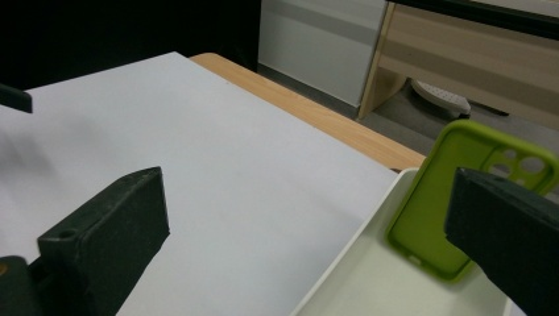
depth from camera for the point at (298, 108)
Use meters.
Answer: 0.539
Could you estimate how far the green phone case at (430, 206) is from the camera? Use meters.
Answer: 0.257
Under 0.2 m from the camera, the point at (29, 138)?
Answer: no
